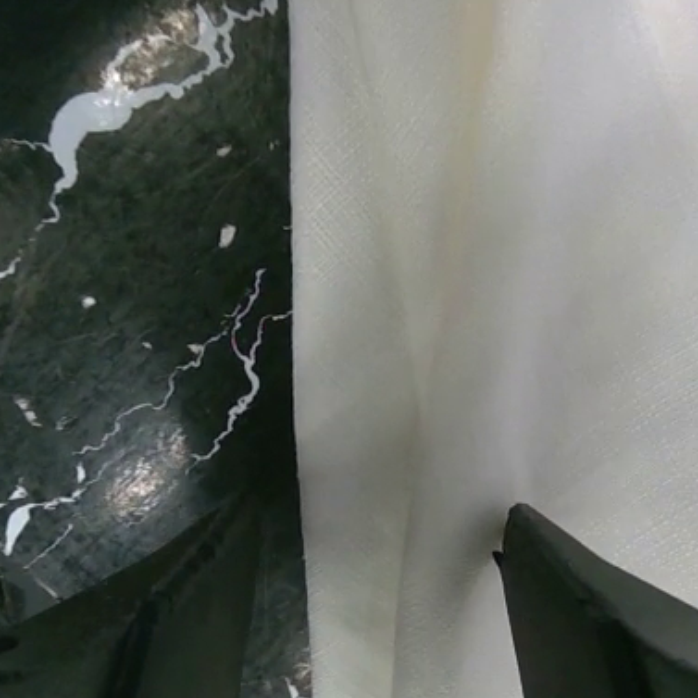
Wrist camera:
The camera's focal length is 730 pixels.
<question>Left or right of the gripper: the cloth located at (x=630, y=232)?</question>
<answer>right</answer>
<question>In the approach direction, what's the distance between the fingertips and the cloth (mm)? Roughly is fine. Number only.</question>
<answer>41</answer>
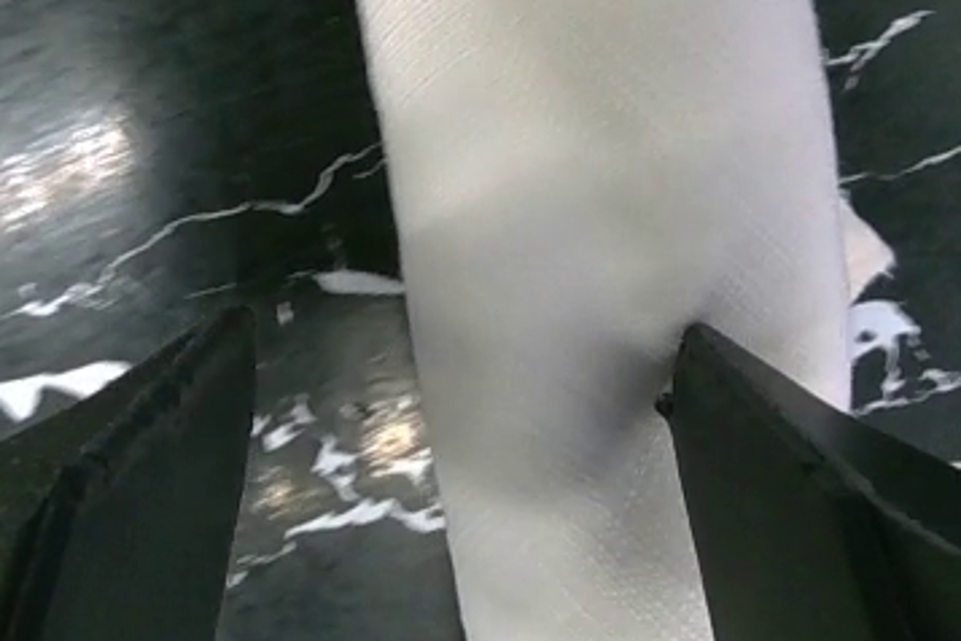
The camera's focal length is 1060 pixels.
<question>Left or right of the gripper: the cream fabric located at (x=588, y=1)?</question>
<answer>right</answer>
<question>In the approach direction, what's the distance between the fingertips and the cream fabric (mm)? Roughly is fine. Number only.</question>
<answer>31</answer>
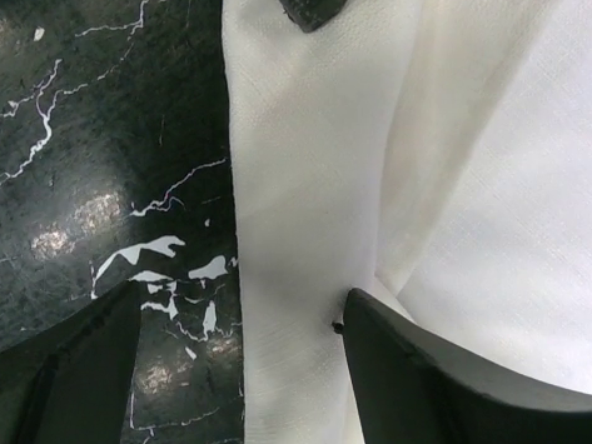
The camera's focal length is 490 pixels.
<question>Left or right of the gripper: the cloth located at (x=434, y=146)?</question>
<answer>right</answer>
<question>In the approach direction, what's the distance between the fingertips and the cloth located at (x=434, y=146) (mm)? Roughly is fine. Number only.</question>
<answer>46</answer>
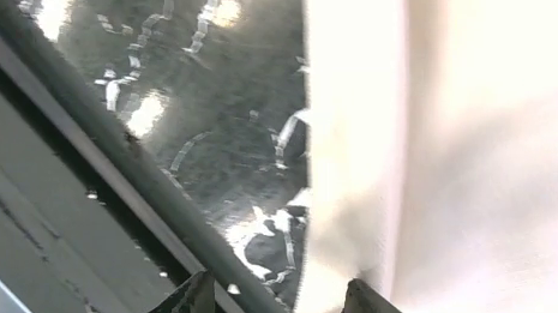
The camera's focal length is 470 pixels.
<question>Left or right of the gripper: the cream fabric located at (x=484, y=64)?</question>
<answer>right</answer>
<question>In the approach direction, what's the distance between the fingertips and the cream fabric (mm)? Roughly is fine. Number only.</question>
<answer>28</answer>
